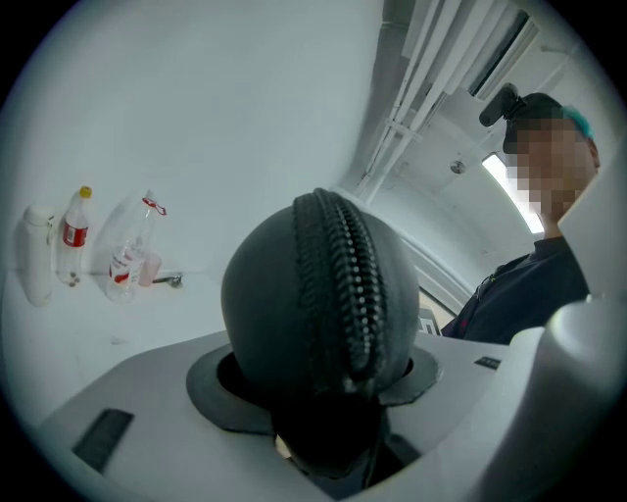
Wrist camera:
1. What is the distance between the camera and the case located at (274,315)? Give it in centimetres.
Approximately 5.5 cm.
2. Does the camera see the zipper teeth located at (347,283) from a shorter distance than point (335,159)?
Yep.
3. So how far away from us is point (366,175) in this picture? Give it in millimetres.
Approximately 2173 mm.
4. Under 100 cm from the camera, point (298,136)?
Yep.
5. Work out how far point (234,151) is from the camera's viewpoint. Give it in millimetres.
Approximately 451 mm.
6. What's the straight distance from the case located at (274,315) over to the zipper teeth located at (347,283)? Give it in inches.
Approximately 1.2 in.
